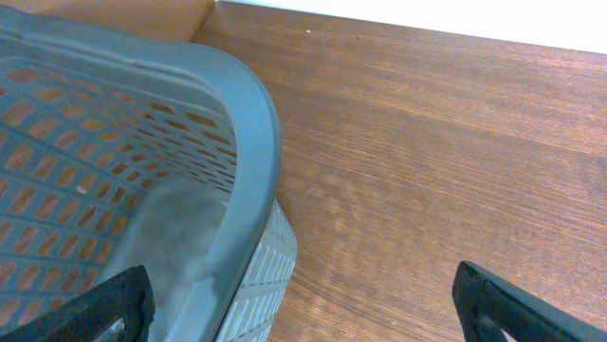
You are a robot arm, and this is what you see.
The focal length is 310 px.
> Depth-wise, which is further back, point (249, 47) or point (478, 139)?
point (249, 47)
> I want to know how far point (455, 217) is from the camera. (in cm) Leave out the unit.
36.6
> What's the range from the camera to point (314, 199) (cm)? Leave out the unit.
41.0
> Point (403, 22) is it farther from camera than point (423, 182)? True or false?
true
